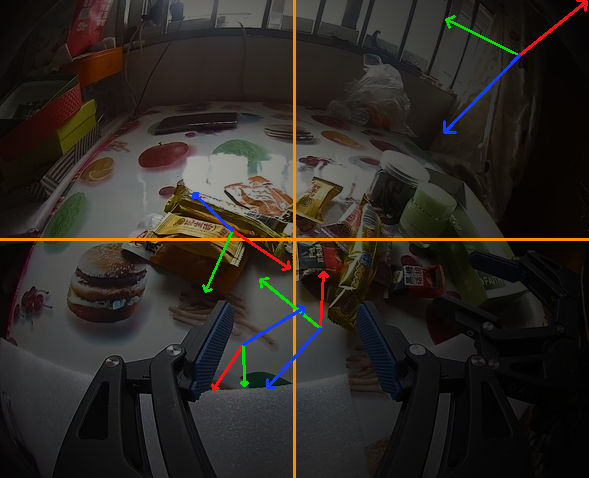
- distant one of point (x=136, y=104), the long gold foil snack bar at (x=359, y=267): point (x=136, y=104)
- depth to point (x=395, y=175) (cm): 24
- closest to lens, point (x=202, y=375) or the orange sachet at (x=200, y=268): point (x=202, y=375)
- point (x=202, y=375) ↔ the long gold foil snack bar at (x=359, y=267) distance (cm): 13
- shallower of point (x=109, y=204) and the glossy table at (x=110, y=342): glossy table at (x=110, y=342)
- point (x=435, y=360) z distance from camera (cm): 6
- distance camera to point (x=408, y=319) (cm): 18
